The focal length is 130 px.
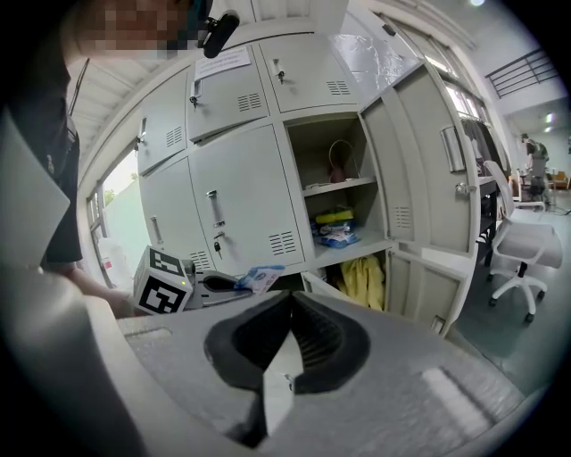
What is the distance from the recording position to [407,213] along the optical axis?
300mm

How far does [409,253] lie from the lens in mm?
328

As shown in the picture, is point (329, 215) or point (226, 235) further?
point (329, 215)

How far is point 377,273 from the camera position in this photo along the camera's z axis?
1.581 ft

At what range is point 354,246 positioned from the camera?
0.42 metres

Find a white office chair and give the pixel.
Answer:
(522, 253)

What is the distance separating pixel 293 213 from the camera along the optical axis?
37.9 cm

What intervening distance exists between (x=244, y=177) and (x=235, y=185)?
0.04m

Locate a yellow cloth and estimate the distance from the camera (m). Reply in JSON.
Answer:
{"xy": [362, 278], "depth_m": 0.489}

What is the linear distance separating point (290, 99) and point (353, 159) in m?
0.38

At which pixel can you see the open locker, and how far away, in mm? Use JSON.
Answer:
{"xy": [343, 210], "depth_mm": 612}

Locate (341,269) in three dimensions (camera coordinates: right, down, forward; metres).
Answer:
(0.229, 0.189, 0.544)

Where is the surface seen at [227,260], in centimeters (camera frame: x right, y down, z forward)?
(-19.5, 11.1, 40.2)

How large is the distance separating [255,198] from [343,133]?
1.653 ft

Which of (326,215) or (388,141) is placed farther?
(326,215)

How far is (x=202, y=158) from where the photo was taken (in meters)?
0.36

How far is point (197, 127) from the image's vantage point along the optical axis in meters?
0.32

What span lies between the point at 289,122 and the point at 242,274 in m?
0.49

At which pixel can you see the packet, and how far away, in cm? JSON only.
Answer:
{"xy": [253, 278], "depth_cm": 23.6}

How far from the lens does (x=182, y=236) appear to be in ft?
1.30
